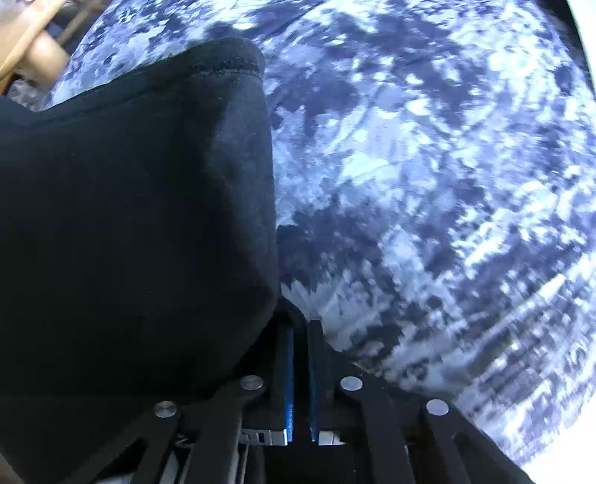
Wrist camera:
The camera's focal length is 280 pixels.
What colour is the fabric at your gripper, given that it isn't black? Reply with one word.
Black
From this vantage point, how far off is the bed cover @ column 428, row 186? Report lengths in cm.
11.6
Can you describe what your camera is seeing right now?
A black piece of fabric is at my gripper's jaws, above a surface covered in mottled blue, purple and white cloth.
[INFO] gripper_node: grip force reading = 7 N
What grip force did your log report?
The log reported a grip force of 7 N.
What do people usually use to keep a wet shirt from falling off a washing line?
Clothes pegs
